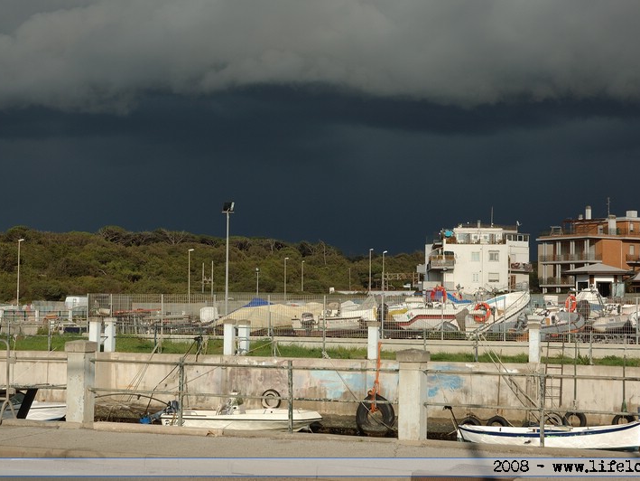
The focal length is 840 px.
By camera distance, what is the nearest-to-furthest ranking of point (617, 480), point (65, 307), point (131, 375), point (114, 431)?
point (617, 480), point (114, 431), point (131, 375), point (65, 307)

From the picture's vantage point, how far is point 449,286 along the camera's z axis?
78.1 meters

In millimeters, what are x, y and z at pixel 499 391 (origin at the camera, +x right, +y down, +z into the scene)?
(5816, 4896, 27215)

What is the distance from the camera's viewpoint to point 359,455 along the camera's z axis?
13.5 metres

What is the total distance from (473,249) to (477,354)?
1879 inches

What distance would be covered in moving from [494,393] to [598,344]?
22.5 feet

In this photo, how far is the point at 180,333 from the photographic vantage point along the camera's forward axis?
131 ft

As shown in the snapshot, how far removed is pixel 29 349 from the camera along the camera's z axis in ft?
120

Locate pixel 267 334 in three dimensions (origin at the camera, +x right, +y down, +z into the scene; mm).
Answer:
(-2356, 4207, 37845)

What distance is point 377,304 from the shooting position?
151 feet

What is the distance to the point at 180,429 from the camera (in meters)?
15.7

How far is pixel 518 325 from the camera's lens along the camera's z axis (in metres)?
39.1

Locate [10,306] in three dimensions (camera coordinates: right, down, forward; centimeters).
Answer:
(-2198, 471, 5970)

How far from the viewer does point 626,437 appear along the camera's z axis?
20152mm

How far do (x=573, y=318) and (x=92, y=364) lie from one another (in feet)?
94.1

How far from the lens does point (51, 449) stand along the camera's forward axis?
1381 centimetres

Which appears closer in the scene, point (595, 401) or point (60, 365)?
point (595, 401)

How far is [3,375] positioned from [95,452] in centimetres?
1951

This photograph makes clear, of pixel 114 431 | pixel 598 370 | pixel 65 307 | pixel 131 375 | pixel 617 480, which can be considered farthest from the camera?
pixel 65 307

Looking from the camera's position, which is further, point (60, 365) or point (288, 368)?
point (60, 365)

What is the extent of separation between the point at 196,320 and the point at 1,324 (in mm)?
9811

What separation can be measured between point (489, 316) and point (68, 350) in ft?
91.5

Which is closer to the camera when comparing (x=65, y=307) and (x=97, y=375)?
(x=97, y=375)
